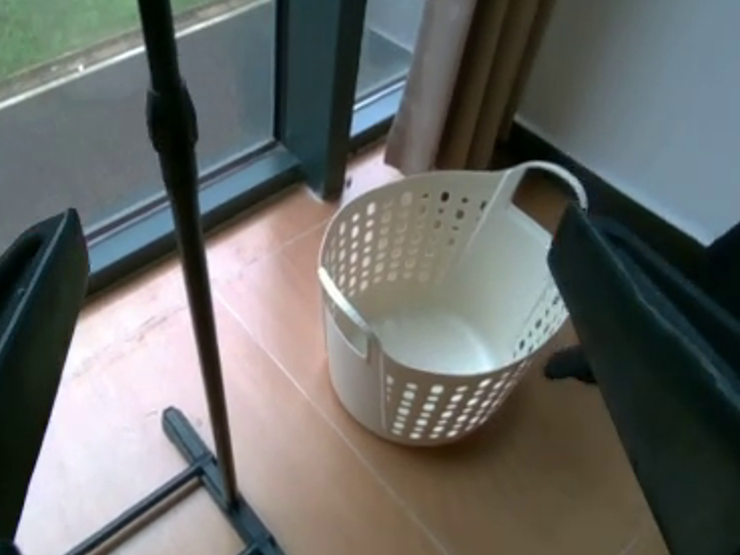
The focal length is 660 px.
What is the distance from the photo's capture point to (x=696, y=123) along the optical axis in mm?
1277

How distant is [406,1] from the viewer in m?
1.402

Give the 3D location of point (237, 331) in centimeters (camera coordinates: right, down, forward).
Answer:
(-25.6, 10.2, 123.6)

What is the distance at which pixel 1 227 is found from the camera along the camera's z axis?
1079mm

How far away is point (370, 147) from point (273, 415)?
2.250ft

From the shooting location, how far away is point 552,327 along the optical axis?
3.182 feet

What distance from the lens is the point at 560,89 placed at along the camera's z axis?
1.432 m

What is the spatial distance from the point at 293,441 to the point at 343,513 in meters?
0.145

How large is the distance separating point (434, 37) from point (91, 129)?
63.6 centimetres

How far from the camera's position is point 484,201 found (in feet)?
3.723

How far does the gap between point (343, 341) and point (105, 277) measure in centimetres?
55.0

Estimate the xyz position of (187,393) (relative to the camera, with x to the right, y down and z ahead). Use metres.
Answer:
(-0.328, 0.207, 1.145)

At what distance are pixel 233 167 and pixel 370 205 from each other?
0.416 m

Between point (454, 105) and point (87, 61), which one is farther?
point (454, 105)

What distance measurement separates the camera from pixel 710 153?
1289 mm

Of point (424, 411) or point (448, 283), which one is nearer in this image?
point (424, 411)

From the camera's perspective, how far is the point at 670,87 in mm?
1273

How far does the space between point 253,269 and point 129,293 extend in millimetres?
253

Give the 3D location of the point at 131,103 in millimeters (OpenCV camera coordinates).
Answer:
(-427, -313, 1114)

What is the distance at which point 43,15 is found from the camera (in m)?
0.899

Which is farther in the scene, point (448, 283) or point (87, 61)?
point (448, 283)
